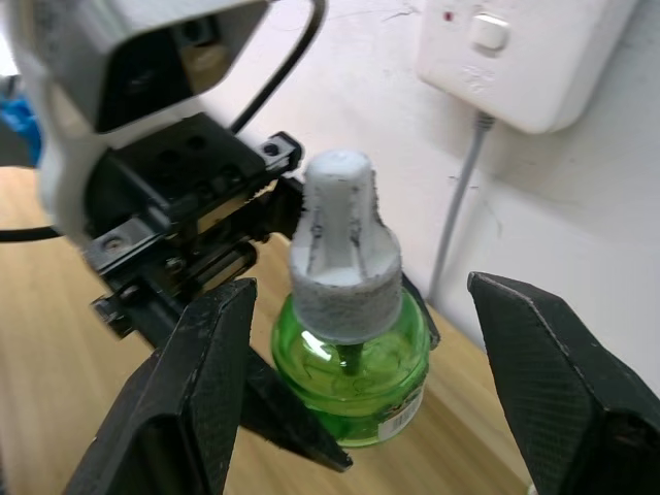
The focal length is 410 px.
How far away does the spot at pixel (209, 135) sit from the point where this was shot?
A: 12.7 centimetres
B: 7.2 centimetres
A
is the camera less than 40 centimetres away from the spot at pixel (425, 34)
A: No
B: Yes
B
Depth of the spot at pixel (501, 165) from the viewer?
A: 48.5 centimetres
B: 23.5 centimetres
B
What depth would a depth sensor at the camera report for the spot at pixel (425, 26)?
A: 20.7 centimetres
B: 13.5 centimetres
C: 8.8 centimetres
A
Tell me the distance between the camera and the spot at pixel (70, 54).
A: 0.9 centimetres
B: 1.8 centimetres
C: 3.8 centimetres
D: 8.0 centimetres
D
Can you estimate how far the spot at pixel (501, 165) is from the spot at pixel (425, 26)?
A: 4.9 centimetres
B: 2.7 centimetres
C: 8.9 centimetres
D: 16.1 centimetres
C
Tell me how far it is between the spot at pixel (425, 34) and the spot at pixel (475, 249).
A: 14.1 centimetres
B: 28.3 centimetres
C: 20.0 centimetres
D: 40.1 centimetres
A
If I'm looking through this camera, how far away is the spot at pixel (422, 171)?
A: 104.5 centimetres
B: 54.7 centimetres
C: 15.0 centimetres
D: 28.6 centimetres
D
